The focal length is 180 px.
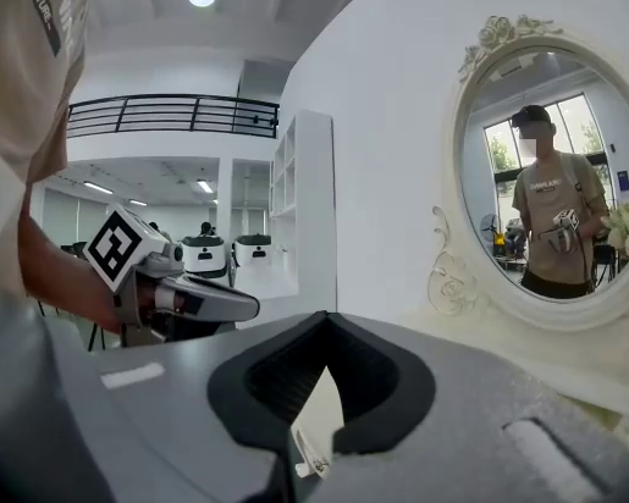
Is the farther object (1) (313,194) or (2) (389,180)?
(1) (313,194)

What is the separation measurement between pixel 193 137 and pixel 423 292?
3.487m

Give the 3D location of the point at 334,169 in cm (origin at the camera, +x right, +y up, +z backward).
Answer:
(11.7, 50.4, -105.3)

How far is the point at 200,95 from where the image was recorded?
234.0 cm

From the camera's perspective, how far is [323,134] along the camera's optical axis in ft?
3.340

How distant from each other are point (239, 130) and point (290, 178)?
252.6 cm

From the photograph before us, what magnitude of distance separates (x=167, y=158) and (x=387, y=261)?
3.421m

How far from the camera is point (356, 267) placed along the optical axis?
35.60 inches

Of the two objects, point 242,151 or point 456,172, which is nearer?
point 456,172

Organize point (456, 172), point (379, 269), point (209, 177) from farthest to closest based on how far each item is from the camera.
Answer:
point (209, 177)
point (379, 269)
point (456, 172)

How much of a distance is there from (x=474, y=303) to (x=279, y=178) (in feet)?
4.817

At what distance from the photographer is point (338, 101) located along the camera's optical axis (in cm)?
92.3

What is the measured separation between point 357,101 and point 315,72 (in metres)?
0.997

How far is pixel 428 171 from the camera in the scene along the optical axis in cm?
45.9

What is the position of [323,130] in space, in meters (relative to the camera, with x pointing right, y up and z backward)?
(0.046, 0.767, -1.016)

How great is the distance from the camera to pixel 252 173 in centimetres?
335.3

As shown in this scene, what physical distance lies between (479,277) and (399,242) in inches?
11.82

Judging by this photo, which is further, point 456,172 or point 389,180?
point 389,180

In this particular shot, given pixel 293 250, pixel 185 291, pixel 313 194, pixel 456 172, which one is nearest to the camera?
pixel 185 291

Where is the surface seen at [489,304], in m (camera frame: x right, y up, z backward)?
(0.402, -0.140, -0.328)

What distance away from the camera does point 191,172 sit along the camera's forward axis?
3.171 meters

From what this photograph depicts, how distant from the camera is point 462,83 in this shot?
26.8 centimetres

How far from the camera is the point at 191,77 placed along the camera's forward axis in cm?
245.5
